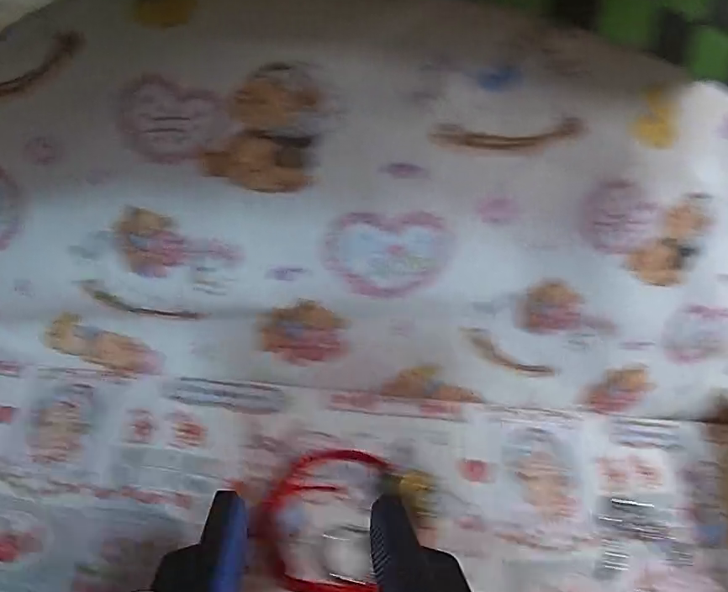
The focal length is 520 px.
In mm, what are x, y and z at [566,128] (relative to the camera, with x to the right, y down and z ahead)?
(55, -46, 128)

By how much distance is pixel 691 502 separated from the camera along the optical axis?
16.8 cm

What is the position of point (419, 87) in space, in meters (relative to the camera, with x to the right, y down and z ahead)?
(0.015, -0.052, 0.121)

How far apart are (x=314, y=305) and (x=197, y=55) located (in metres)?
0.085

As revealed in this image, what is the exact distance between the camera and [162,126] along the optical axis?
12.3 cm

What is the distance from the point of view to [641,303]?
0.166 m

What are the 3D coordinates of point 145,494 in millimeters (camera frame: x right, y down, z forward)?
(-66, 59, 137)

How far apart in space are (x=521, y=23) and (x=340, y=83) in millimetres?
48

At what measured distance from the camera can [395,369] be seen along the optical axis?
184 millimetres

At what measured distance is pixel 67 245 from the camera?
0.142 m

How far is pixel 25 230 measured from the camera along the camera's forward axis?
0.450 ft

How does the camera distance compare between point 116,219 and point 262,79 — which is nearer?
point 262,79

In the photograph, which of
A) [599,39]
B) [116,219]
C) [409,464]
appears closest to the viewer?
[599,39]

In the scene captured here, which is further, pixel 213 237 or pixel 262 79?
pixel 213 237

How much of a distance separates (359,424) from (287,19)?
0.129 m

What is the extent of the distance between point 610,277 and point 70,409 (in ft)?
0.630

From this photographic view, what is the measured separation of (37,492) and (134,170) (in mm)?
104

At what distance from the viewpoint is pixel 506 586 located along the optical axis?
134 millimetres

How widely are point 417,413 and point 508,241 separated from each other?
0.071 m

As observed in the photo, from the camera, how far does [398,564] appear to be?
88mm

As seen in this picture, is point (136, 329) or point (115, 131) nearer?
point (115, 131)

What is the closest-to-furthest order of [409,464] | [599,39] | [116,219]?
[599,39] < [116,219] < [409,464]

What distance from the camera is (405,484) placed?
0.159 metres
